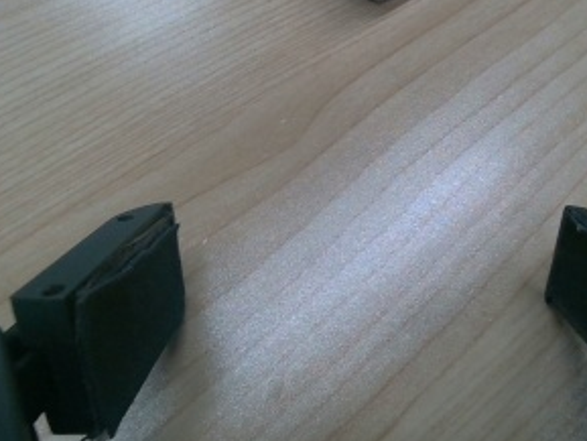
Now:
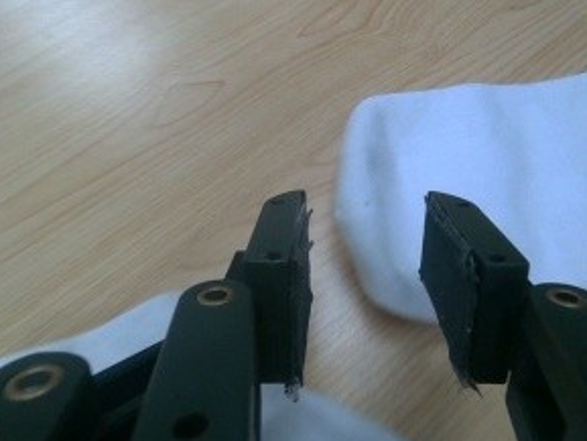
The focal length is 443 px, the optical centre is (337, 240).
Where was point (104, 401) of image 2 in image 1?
on the gripper
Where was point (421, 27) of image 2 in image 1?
out of view
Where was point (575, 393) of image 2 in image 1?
on the gripper
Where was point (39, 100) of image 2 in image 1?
out of view
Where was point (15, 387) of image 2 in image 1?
on the gripper
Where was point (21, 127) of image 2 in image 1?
out of view
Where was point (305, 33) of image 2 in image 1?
out of view
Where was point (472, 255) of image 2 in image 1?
on the gripper
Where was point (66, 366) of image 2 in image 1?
on the gripper
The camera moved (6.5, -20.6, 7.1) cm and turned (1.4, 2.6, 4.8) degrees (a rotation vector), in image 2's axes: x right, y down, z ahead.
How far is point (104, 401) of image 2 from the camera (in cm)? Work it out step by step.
In image 1: it moves with the camera, so can't triangulate
Estimated depth ≈ 6.4 cm
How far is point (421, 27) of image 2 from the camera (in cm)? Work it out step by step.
In image 1: out of view, so can't triangulate
Estimated depth ≈ 18.0 cm
